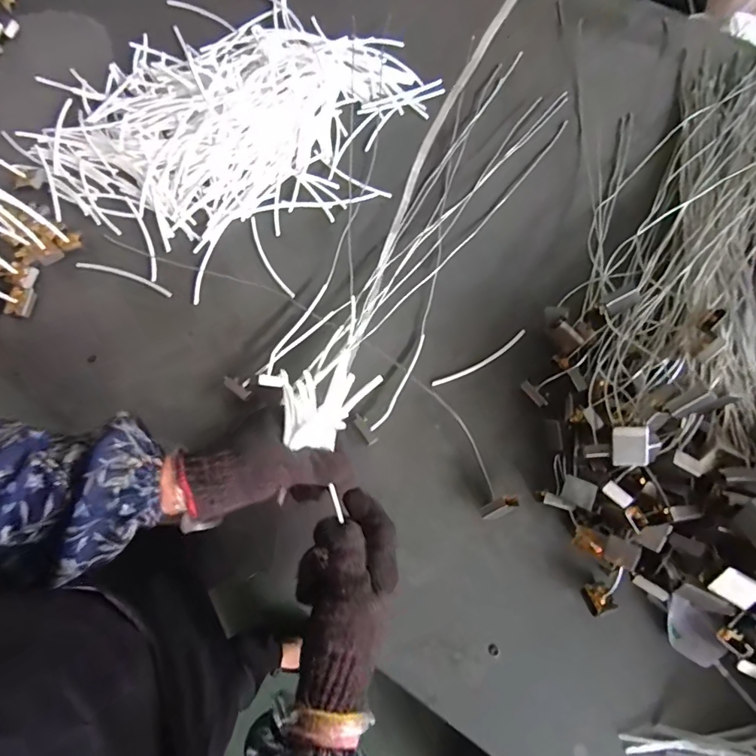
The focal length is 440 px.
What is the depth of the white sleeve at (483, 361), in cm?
52.0
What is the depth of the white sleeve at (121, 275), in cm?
55.8
